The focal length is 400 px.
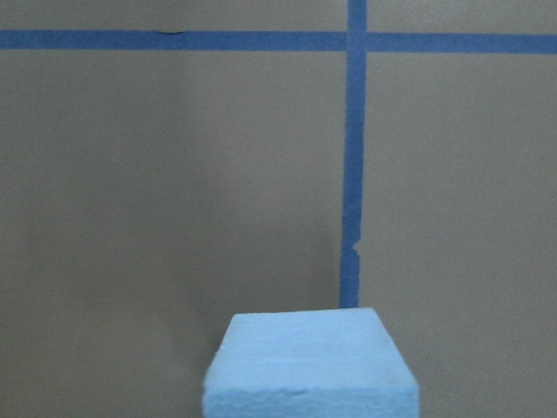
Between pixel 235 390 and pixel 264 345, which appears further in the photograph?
pixel 264 345

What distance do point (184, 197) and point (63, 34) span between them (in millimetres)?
107

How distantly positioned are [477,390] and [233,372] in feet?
0.509

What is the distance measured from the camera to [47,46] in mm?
212

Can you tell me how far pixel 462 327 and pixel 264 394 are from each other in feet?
0.464

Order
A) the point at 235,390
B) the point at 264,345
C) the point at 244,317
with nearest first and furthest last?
the point at 235,390 → the point at 264,345 → the point at 244,317

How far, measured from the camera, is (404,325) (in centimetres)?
21.1

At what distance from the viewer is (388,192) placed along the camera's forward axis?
21.0 centimetres

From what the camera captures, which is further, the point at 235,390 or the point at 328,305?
the point at 328,305

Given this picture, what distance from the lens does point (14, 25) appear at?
21.2cm

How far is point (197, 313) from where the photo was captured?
0.213 m

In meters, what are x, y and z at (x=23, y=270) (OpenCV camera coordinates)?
(-0.136, 0.032, 0.215)

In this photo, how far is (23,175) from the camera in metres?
0.214

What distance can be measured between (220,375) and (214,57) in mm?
159

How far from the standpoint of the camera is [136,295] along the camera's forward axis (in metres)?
0.214

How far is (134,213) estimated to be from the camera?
0.699 feet

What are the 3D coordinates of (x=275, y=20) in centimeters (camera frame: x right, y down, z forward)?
(-0.2, -9.9, 21.0)

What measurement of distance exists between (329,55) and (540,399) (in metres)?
0.210

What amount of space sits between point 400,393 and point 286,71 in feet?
0.527

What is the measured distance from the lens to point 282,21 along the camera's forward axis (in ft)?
0.687

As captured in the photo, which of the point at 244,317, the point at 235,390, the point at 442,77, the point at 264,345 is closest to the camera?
the point at 235,390

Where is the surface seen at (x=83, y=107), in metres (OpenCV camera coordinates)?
(-0.103, -0.054, 0.213)

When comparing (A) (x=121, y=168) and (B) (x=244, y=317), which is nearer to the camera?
(B) (x=244, y=317)
